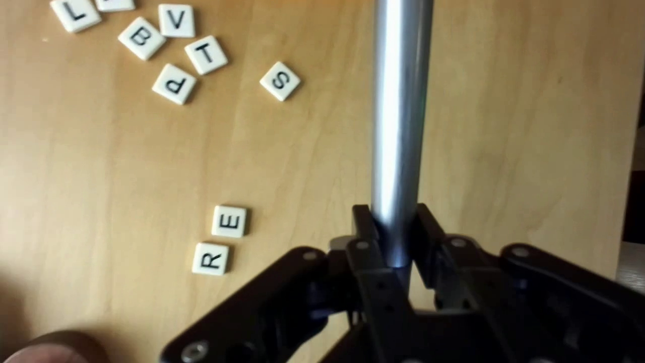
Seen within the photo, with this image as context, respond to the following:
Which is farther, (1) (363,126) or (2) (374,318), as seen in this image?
(1) (363,126)

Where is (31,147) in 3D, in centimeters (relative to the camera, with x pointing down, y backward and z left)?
(-2.0, -21.0, 16.6)

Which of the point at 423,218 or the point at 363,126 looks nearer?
the point at 423,218

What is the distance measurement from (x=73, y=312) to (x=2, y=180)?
0.085 meters

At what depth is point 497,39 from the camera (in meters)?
0.275

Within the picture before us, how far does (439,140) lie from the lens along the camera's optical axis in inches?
10.44

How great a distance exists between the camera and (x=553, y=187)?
0.937 ft

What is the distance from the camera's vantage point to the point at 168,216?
0.743ft

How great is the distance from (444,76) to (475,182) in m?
0.080

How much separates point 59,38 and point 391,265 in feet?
0.730

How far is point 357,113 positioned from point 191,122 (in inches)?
4.23

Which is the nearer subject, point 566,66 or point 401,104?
point 401,104

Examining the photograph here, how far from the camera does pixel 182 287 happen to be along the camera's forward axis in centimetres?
22.9

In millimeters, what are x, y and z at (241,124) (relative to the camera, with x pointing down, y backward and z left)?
(-38, -235, 53)

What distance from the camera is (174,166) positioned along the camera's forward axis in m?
0.227

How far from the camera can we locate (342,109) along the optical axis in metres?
0.249

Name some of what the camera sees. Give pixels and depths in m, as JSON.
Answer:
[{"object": "spatula", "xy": [401, 125], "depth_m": 0.134}]

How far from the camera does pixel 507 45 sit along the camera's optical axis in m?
0.277
